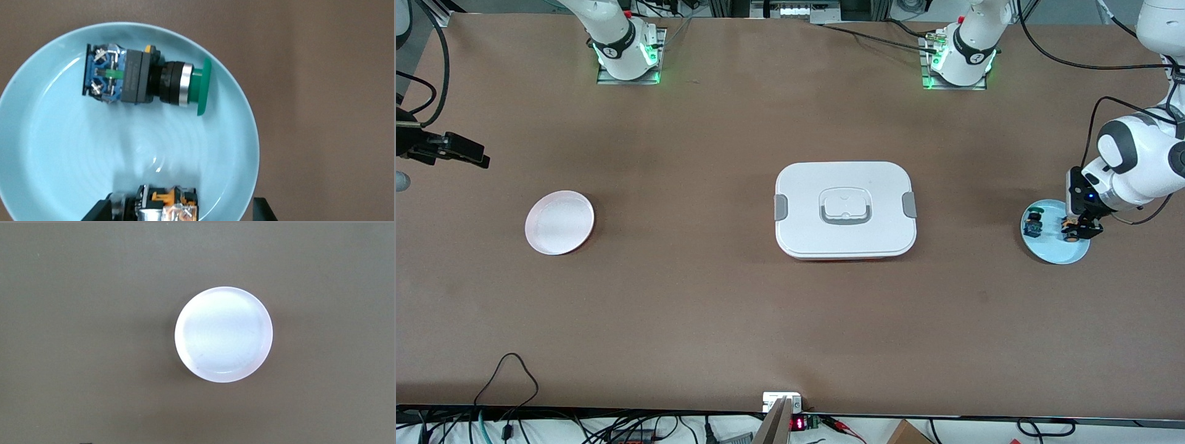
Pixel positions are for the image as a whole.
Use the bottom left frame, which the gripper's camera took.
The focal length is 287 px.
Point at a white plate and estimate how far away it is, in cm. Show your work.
Position in the image: (223, 335)
Opposite edges: (174, 334), (273, 334)
Size in the image = 273 - 174 = 99 px
Real size ≈ 18.6 cm
Distance = focal length · real size / size in the image = 287 · 18.6 / 99 = 53.9 cm
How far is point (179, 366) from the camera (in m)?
0.574
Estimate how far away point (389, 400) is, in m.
0.598
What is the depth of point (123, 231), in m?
0.508
